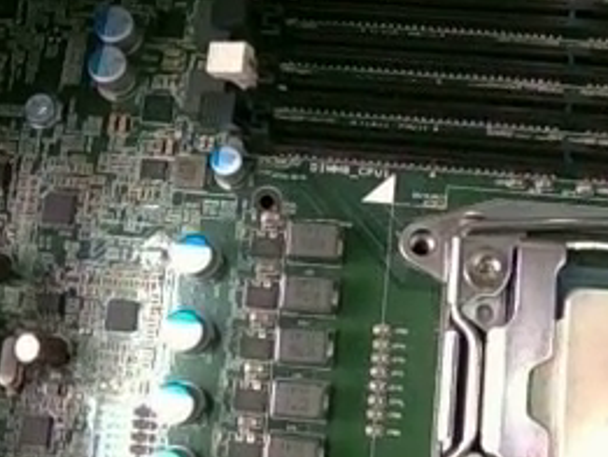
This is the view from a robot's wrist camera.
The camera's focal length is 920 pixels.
Q1. Does point (595, 54) sit beyond the 0.4 meters mark from the camera?
A1. No

Q2. Does point (145, 57) sit beyond the 0.09 meters mark from the camera?
A2. Yes

Q3. Does point (439, 19) sit beyond the 0.1 meters mark from the camera?
A3. Yes

Q4. Does point (24, 402) sit beyond the 0.44 meters mark from the camera?
A4. No

Q5. Does point (606, 24) sit beyond the 0.1 meters mark from the camera?
A5. Yes

Q6. Does point (57, 238) sit beyond the 0.3 meters mark from the camera?
A6. No

Q7. If I'm looking through this camera, how far away is point (497, 378)?
A7. 0.174 meters

